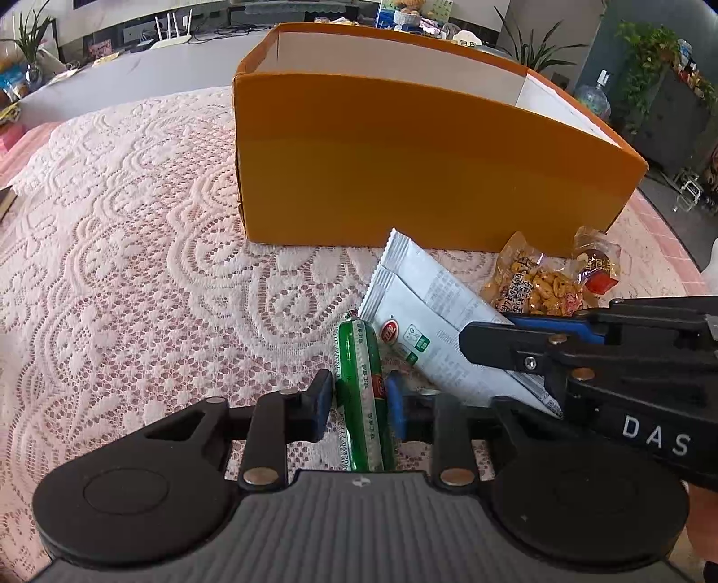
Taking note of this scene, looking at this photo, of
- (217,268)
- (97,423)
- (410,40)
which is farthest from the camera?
(410,40)

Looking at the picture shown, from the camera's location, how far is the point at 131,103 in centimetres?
35.3

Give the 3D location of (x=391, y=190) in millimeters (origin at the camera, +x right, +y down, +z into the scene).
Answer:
(18, -64, 187)

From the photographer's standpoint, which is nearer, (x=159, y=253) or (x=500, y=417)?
(x=500, y=417)

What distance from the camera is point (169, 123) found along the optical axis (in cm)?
31.1

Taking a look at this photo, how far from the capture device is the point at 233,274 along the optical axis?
19.7cm

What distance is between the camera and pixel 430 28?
128.7 cm

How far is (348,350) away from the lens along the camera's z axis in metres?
0.145

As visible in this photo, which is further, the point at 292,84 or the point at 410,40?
the point at 410,40

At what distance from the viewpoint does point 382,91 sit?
136 mm

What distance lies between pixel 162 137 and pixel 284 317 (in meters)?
0.279

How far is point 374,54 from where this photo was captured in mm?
279

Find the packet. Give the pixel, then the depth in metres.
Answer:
(431, 332), 0.155 metres

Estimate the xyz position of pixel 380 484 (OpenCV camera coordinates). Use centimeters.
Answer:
(0.4, 3.8, 6.1)

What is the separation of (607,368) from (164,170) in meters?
0.339

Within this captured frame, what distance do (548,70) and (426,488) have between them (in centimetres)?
256.8

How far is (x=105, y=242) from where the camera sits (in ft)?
0.642

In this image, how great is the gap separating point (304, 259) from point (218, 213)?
8.1 centimetres

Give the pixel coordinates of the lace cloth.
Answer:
[135,269]
